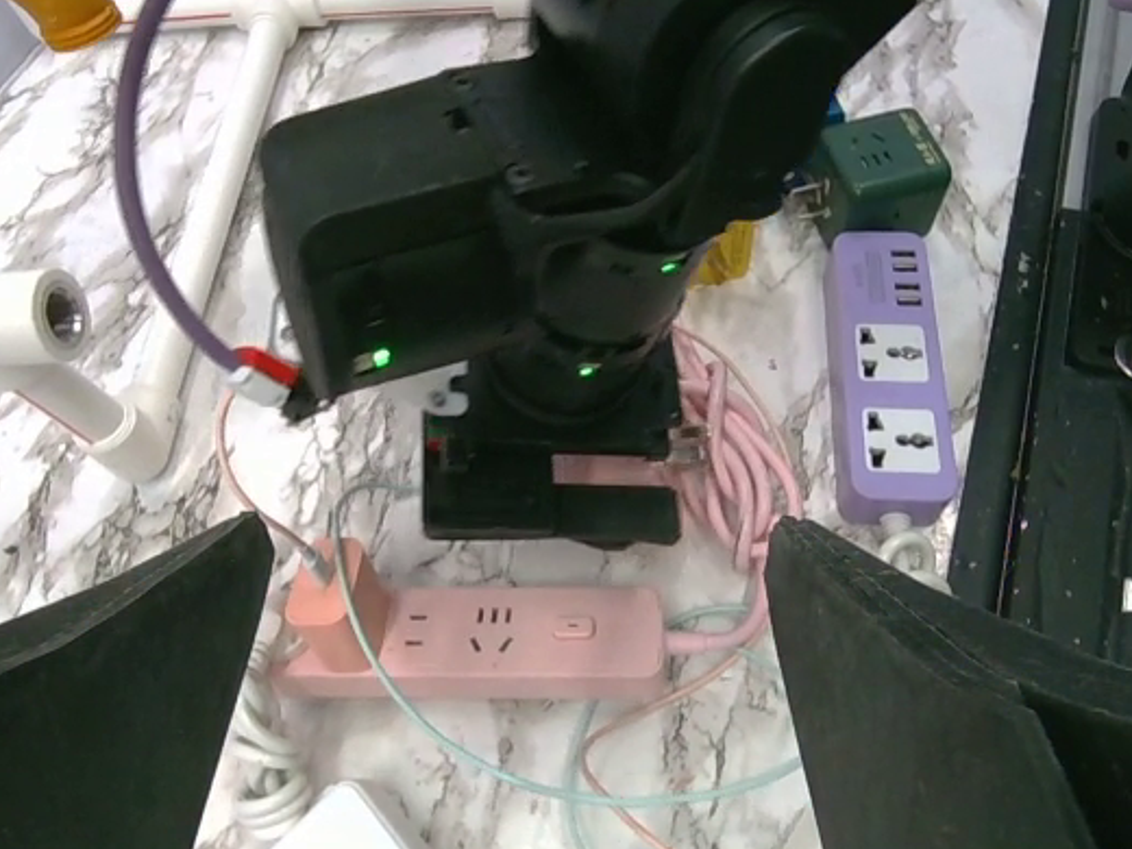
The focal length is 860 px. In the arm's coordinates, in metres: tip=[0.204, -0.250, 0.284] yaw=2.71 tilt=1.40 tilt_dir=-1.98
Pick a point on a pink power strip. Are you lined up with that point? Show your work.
Pink power strip: at (451, 643)
Going straight down, the gripper lands at: (605, 772)
Offset right in the picture ≈ -0.063 m
Offset up in the picture ≈ 0.048 m
Picture right, in the arm's axes = (cos(yaw), sin(yaw)) = (cos(2.71), sin(2.71)) = (-0.908, 0.418)
Picture up, in the arm's axes = (-sin(yaw), cos(yaw)) = (-0.418, -0.908)
Move = offset right × picture right + offset up × picture up = -0.063 × (-0.908, 0.418) + 0.048 × (-0.418, -0.908) = (0.037, -0.070) m
Goal = tip + move = (0.204, -0.250) + (0.037, -0.070) = (0.241, -0.320) m
Distance to move = √(0.037² + (-0.070)²) = 0.079 m
Lined up (within 0.02 m)? 0.079 ≥ 0.02, so no
